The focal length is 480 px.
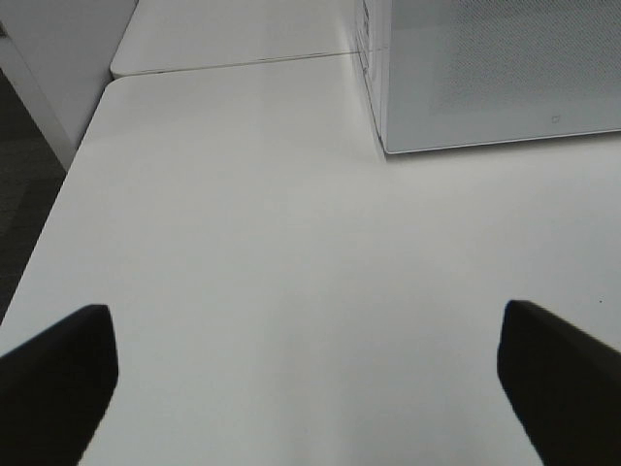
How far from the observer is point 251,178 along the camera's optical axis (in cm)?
52.6

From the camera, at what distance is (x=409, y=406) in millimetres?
350

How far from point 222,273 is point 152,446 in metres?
0.151

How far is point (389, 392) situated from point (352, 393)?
0.090 feet

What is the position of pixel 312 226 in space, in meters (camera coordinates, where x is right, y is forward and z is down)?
(0.004, 0.472, 0.015)

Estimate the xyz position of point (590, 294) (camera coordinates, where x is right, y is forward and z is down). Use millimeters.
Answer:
(231, 396, 68)

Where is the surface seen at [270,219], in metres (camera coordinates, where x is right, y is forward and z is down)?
(-0.039, 0.483, 0.008)

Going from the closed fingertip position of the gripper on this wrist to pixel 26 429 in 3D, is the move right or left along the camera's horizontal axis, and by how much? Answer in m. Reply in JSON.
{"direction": "left", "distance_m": 0.050}

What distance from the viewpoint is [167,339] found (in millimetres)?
404

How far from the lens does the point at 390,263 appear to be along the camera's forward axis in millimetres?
435

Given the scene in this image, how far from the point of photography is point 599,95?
471mm

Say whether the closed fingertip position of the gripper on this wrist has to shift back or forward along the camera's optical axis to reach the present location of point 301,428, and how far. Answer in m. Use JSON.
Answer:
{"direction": "forward", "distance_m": 0.225}

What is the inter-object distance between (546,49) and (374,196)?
0.668 feet

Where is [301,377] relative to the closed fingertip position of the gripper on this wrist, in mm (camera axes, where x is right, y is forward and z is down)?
(-6, 251, 96)

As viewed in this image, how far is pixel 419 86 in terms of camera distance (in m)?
0.453

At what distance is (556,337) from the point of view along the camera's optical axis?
98 mm

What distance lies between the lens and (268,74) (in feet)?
2.169

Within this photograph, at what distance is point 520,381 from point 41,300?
0.444 metres

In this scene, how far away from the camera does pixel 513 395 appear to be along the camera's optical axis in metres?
0.115

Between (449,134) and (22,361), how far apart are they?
468 millimetres

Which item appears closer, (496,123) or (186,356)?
(186,356)

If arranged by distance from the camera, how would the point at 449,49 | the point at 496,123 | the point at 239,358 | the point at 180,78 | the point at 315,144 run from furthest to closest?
the point at 180,78, the point at 315,144, the point at 496,123, the point at 449,49, the point at 239,358

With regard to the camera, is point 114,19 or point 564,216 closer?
point 564,216

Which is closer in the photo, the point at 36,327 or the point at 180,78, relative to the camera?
the point at 36,327

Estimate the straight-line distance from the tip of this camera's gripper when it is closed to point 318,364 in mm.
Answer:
271

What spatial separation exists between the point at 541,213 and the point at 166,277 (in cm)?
35.8

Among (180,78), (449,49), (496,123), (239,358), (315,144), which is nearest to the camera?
(239,358)
